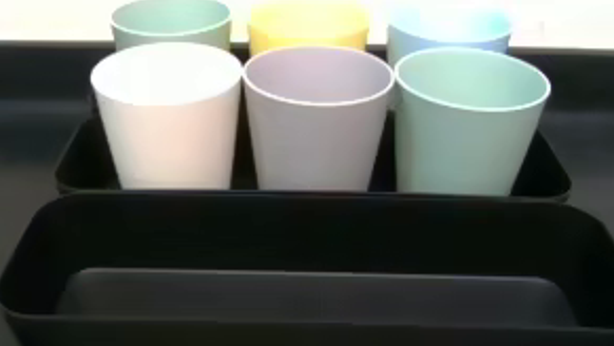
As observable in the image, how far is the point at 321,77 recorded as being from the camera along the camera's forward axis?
38.2 centimetres

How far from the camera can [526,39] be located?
0.498m

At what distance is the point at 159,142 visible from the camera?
0.329 metres

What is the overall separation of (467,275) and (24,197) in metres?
0.260

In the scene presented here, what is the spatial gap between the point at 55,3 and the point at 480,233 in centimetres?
33.6

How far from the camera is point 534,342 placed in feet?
0.865

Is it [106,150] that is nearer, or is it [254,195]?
[254,195]

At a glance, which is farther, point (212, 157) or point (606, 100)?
point (606, 100)

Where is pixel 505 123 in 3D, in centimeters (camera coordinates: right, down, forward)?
(9.3, -2.3, 32.9)

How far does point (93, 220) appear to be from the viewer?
1.078 feet

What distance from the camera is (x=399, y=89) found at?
1.139 ft

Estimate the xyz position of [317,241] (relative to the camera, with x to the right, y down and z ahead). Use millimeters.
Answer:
(5, 34, 341)

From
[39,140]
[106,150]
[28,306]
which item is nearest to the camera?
[28,306]

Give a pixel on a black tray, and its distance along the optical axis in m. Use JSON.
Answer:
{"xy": [85, 155], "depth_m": 0.393}

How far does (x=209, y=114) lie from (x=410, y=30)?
0.150 metres

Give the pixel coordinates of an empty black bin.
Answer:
(307, 315)

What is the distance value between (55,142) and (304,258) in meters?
0.215

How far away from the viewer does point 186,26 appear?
45.7 cm

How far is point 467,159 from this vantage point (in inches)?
13.42
